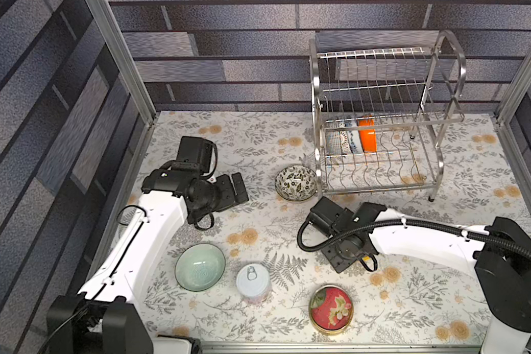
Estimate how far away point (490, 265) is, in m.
0.462
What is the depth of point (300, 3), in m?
0.983
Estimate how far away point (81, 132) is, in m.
0.911
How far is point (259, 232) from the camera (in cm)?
97.0
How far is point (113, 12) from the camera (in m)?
0.987
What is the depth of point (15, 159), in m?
0.699
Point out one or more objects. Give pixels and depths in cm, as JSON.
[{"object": "dark glass patterned bowl", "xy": [334, 138], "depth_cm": 100.6}]
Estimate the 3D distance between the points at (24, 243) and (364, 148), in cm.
79.9
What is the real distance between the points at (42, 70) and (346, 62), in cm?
77.5
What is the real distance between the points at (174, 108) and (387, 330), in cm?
93.7
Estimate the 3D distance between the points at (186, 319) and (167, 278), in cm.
11.3
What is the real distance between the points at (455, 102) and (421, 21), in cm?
32.8
